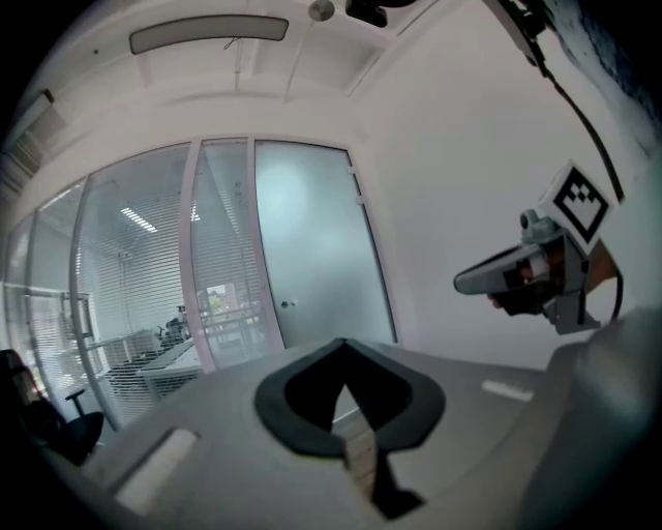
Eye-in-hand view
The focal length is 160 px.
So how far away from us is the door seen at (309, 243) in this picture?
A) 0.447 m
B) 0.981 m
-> B
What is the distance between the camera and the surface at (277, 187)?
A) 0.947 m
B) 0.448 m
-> A
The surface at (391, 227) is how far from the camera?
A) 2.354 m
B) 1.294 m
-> B
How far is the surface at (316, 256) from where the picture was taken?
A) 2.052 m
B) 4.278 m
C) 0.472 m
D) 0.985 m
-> D
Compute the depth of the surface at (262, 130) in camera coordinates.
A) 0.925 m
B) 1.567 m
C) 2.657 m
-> A
